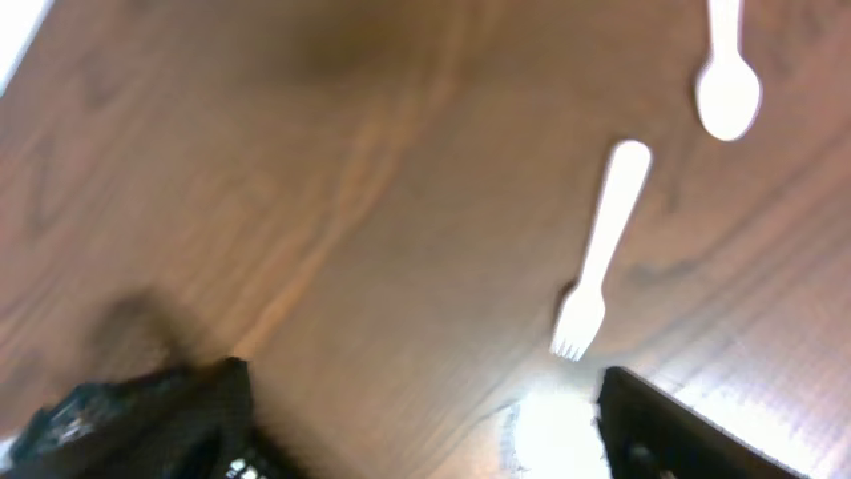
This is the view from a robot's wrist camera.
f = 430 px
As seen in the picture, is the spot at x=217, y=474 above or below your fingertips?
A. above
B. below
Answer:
B.
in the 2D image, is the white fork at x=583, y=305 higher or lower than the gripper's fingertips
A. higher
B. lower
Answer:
A.
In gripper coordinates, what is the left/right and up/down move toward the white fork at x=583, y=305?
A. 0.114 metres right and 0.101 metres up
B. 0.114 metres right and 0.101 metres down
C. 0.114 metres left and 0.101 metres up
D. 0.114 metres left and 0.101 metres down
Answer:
B.
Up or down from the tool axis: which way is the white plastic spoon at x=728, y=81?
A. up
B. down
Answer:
A.
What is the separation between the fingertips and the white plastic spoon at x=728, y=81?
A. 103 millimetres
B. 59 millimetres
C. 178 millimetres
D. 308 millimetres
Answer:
D.
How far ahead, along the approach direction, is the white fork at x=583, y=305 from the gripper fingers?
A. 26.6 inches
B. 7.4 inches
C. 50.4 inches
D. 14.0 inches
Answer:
B.
